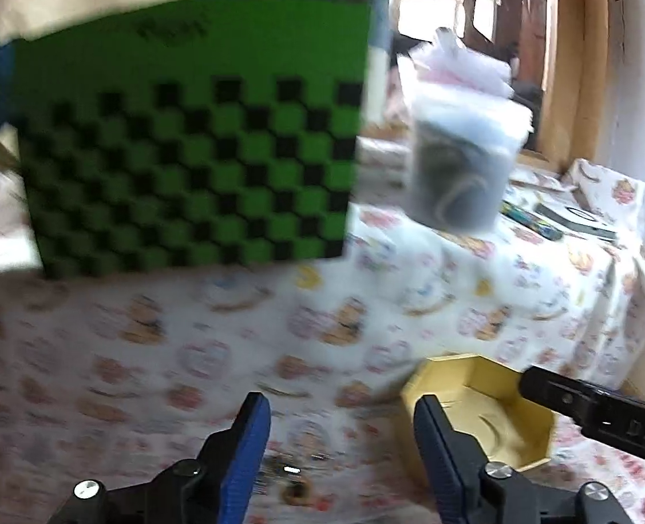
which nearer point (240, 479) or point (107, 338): Point (240, 479).
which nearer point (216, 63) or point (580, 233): Point (216, 63).
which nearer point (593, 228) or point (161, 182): Point (161, 182).
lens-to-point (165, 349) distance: 21.0 cm.
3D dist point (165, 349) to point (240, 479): 16.0 cm.
